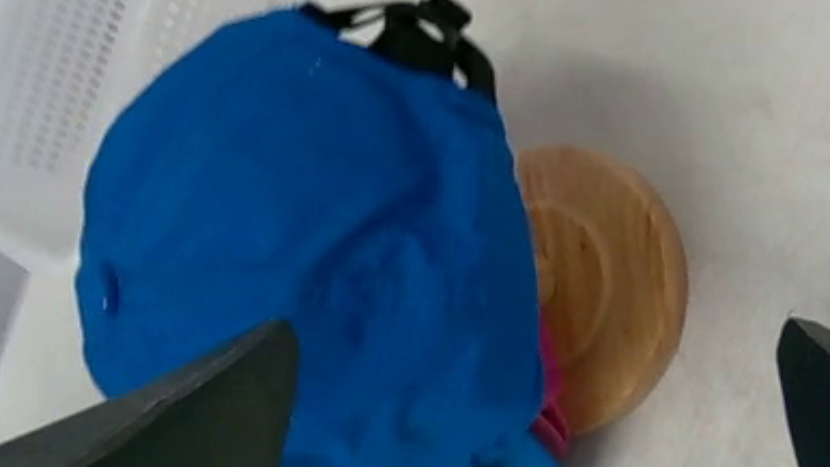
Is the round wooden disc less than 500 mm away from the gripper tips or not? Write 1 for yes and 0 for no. 1
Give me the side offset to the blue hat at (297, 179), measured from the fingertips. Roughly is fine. 72 mm left.
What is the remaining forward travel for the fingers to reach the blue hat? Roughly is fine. About 93 mm.
